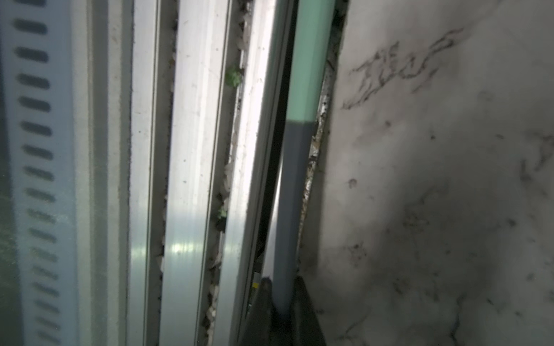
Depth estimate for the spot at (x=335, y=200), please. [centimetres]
about 9.8 cm
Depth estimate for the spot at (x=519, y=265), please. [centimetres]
about 9.0 cm
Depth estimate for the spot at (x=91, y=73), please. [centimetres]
about 10.5 cm
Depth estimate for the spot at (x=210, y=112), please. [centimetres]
about 9.9 cm
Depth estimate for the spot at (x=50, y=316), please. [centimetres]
about 14.5 cm
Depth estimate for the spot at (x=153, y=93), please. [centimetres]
about 10.3 cm
